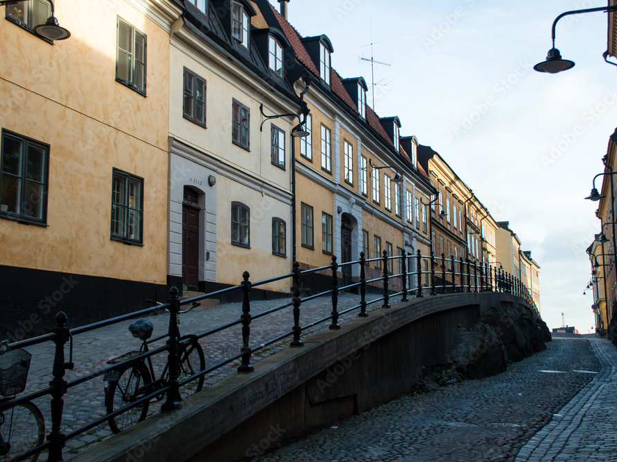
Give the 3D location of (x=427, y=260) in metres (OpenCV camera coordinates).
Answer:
(6.75, 1.70, 38.63)

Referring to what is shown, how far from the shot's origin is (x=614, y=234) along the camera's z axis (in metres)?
35.0

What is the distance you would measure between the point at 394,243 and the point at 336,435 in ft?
84.0

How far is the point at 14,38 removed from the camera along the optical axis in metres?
11.3

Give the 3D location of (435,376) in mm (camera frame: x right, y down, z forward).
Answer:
(2554, 2917, 13651)

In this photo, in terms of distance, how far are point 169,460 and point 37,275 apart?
7.07 m

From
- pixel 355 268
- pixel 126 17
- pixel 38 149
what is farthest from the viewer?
pixel 355 268

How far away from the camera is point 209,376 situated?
761cm

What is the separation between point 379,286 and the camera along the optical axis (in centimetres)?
2994

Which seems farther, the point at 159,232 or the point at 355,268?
the point at 355,268

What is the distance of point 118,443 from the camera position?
496 cm

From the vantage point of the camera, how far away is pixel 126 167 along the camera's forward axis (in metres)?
13.9

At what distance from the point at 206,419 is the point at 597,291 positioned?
71.1 m

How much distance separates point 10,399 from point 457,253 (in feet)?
152

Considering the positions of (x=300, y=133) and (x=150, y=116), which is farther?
(x=300, y=133)

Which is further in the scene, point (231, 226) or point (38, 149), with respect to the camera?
point (231, 226)

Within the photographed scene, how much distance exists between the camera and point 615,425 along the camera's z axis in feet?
27.3

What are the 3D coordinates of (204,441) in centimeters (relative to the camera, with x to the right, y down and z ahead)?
(-89, 180, 580)

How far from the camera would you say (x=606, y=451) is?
21.8 feet

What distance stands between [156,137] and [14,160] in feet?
13.7

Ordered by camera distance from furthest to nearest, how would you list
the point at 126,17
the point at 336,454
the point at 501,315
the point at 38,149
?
the point at 501,315 > the point at 126,17 > the point at 38,149 > the point at 336,454

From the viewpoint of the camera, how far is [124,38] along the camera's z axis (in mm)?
14159

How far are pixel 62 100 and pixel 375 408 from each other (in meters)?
7.74
